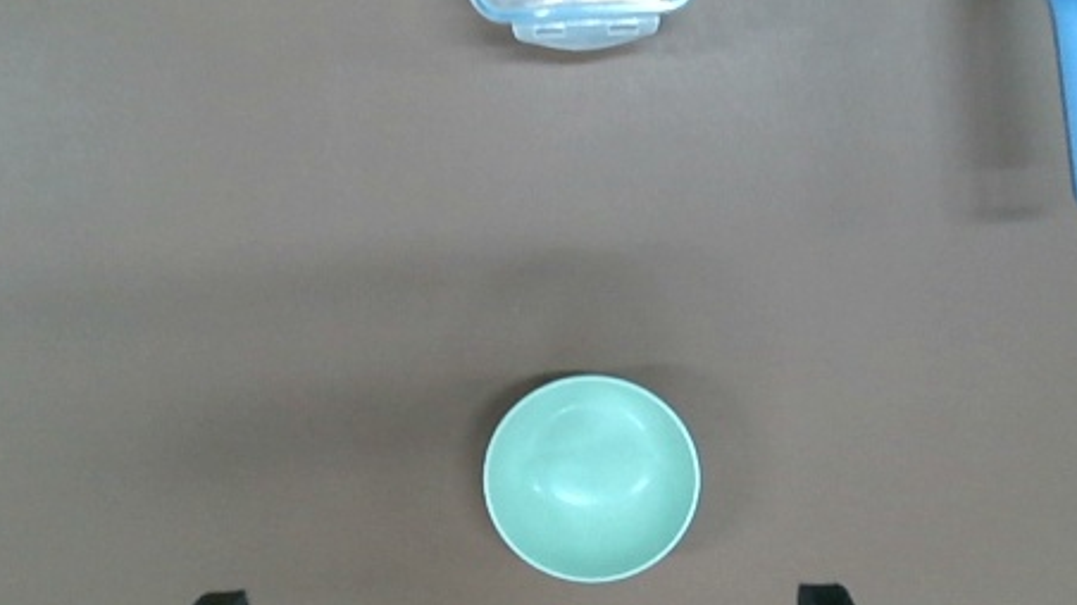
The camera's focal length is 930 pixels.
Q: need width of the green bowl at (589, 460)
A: 13.2 centimetres
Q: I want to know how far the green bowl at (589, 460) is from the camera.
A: 61.3 centimetres
